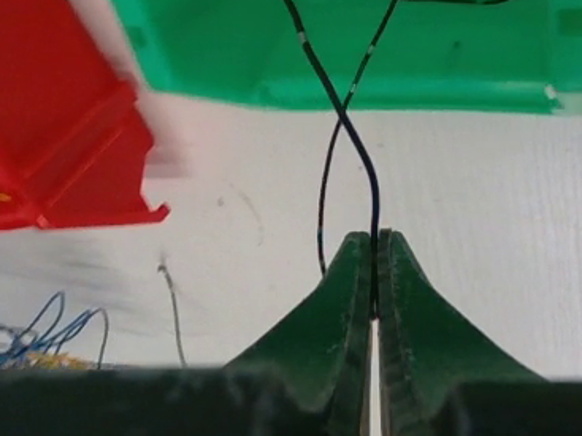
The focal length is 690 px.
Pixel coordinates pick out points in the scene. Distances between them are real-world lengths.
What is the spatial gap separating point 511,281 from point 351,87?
148mm

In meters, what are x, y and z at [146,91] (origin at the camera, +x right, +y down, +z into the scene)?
(-0.065, -0.058, 0.315)

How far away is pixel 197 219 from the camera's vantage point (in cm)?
37.0

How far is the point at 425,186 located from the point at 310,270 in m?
0.096

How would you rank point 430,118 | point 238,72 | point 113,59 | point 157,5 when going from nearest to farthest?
point 157,5 → point 238,72 → point 430,118 → point 113,59

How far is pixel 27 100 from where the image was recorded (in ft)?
0.887

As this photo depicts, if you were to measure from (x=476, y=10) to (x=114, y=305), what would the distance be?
332 millimetres

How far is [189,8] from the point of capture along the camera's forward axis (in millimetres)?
192

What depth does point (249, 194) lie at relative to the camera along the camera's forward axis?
0.339m

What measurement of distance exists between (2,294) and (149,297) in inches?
5.44

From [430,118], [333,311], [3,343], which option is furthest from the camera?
[3,343]

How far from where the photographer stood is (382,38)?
0.711 ft

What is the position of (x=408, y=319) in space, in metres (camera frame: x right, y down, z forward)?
(0.016, 0.013, 0.092)

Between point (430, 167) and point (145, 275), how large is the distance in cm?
21.3

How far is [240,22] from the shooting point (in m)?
0.214

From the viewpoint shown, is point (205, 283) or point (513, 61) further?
point (205, 283)

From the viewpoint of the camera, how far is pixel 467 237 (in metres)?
0.301

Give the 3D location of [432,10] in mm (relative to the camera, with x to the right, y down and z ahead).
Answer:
(47, -69, 218)

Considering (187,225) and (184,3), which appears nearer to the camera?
(184,3)

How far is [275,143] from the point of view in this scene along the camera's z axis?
308 millimetres

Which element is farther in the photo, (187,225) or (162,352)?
(162,352)

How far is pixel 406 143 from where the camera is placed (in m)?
0.277

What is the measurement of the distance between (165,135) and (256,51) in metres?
0.121
